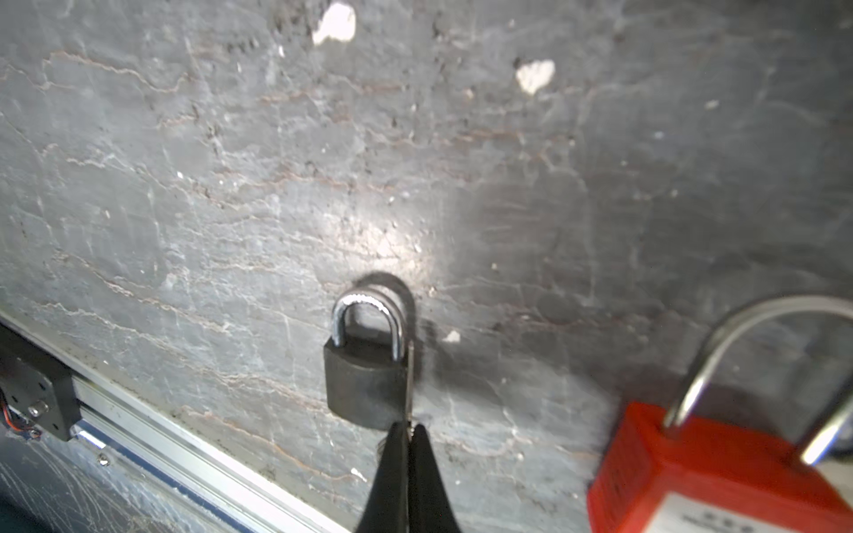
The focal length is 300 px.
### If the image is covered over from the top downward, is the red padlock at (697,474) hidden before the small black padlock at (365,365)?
No

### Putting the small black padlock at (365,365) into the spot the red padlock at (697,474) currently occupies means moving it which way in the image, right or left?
Right

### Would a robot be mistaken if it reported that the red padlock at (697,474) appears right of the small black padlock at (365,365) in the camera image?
No

